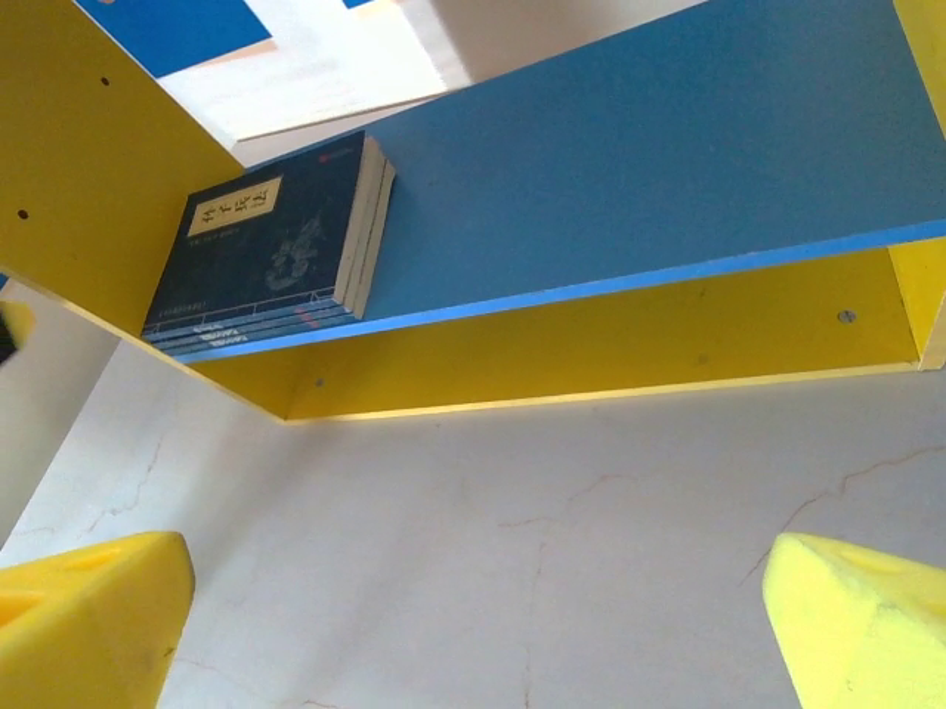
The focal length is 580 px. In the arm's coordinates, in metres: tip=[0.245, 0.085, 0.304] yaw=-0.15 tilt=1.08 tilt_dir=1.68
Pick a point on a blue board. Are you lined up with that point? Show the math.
Blue board: pixel (727, 136)
Spot straight below the gripper: (703, 669)
Gap right in the image: about 0.075 m
Gap up in the image: about 0.232 m
Image right, in the arm's axes = (cos(yaw), sin(yaw)) = (cos(-0.15), sin(-0.15)) = (0.989, -0.149)
Image up, in the arm's axes = (-sin(yaw), cos(yaw)) = (0.149, 0.989)
Move = gap right * image right + gap up * image up = 0.075 * (0.989, -0.149) + 0.232 * (0.149, 0.989) = (0.109, 0.218) m
Target = tip + move = (0.245, 0.085) + (0.109, 0.218) = (0.354, 0.303) m
Length of the move = sqrt(0.109^2 + 0.218^2) = 0.244 m
Lined up (within 0.02 m)? 0.244 >= 0.02, so no
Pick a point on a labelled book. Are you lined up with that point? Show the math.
Labelled book: pixel (277, 244)
Spot straight below the gripper: (703, 669)
Gap right in the image: about -0.205 m
Gap up in the image: about 0.247 m
Image right, in the arm's axes = (cos(yaw), sin(yaw)) = (cos(-0.15), sin(-0.15)) = (0.989, -0.149)
Image up, in the arm's axes = (-sin(yaw), cos(yaw)) = (0.149, 0.989)
Move = gap right * image right + gap up * image up = -0.205 * (0.989, -0.149) + 0.247 * (0.149, 0.989) = (-0.166, 0.275) m
Target = tip + move = (0.245, 0.085) + (-0.166, 0.275) = (0.079, 0.360) m
Length of the move = sqrt((-0.166)^2 + 0.275^2) = 0.321 m
Lined up (within 0.02 m)? 0.321 >= 0.02, so no
